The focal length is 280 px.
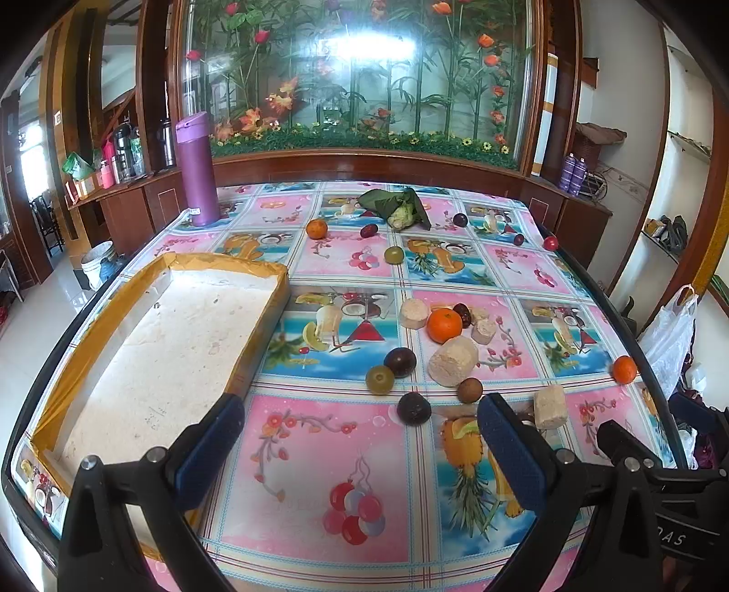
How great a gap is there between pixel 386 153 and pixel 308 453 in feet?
4.159

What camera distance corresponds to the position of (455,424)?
0.202m

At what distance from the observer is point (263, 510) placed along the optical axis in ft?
0.475

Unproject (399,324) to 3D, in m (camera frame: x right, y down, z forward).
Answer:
(0.040, 0.011, 0.283)

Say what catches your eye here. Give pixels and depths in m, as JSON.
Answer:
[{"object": "orange", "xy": [444, 324], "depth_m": 0.253}, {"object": "leafy custard apple", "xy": [401, 210], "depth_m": 0.430}, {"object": "white foam tray", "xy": [173, 337], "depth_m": 0.250}, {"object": "green fruit", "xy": [379, 379], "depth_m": 0.209}, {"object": "purple flask", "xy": [196, 170], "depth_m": 0.396}]

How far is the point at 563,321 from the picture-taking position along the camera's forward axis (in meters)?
0.297

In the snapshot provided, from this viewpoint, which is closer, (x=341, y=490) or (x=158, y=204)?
(x=341, y=490)

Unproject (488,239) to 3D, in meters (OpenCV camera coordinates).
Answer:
(0.230, -0.134, 0.455)

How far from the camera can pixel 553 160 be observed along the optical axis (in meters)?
1.111

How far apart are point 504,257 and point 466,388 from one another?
0.968 feet

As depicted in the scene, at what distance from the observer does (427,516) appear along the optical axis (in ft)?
0.482

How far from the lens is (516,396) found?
22.0 cm

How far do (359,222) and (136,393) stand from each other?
0.414 m

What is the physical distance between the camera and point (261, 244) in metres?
0.398

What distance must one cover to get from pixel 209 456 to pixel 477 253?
1.422ft

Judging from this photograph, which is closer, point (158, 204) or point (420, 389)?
point (420, 389)

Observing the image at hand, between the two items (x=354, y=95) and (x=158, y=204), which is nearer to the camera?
(x=354, y=95)

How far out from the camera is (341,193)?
1.758ft
